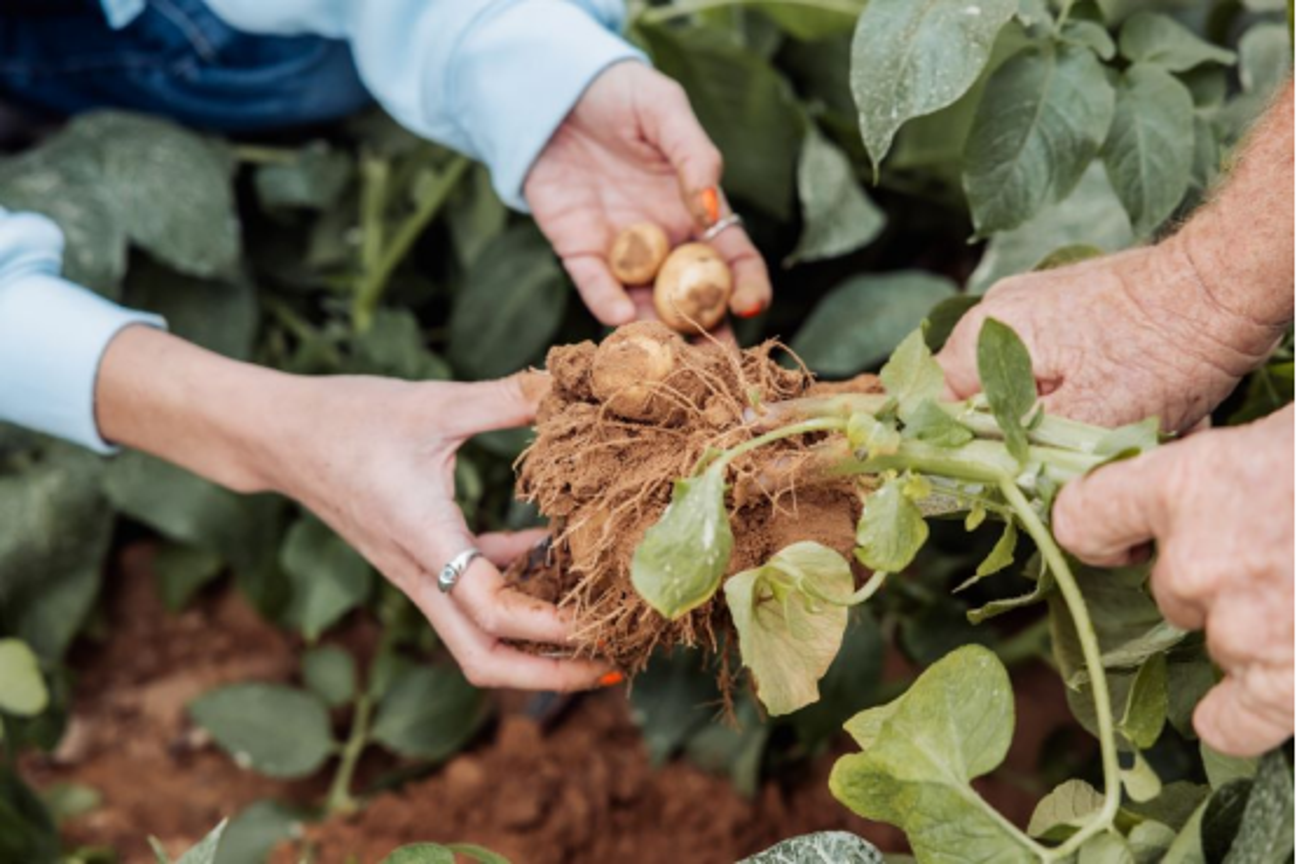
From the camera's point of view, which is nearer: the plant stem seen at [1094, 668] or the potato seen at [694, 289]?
The plant stem.
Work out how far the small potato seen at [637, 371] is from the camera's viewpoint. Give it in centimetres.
Around 67.5 centimeters.
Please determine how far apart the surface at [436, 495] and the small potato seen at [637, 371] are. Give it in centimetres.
Around 10.3 centimeters.
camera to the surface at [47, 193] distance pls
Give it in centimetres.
Around 97.6 centimeters.
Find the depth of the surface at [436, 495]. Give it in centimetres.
Around 73.1 centimeters.
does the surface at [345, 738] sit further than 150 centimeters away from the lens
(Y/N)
N.
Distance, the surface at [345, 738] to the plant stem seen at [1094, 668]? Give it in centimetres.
Around 54.1 centimeters.
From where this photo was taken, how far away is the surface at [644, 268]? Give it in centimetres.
Around 82.3 centimeters.
